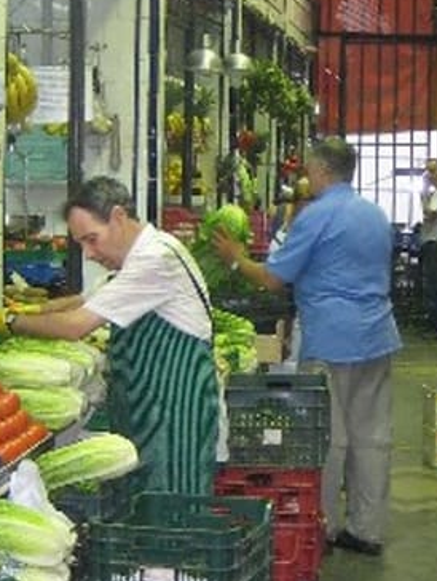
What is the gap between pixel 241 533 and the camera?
5490 mm

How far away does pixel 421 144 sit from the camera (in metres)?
23.9

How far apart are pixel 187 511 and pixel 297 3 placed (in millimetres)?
15808

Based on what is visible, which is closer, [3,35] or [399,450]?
[3,35]

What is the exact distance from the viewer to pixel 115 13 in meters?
11.2

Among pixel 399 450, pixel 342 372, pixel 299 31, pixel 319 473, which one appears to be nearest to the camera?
pixel 319 473

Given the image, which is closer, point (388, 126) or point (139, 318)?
point (139, 318)

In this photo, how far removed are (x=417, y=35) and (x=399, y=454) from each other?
10.6 m

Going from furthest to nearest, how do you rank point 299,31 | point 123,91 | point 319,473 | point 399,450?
point 299,31 > point 399,450 > point 123,91 > point 319,473

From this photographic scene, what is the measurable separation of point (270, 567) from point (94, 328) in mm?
1006

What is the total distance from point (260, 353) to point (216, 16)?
476 cm

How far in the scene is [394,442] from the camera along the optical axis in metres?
13.7

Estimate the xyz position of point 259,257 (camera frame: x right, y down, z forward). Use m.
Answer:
(0.29, -0.23, 14.23)

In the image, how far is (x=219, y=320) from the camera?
386 inches

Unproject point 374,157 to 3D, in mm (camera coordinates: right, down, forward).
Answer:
(1883, -1614, 24167)

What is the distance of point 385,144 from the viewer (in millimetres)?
23999

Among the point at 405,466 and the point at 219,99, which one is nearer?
the point at 405,466

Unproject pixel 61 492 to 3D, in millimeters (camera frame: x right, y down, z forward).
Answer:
(-471, 605, 5955)

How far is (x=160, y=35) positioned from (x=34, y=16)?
31.7 inches

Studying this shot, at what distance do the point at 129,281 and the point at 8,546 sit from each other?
1406 mm

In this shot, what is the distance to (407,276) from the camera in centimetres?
2424

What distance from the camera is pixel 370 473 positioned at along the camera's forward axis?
9583 millimetres

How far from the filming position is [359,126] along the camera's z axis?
24049 millimetres
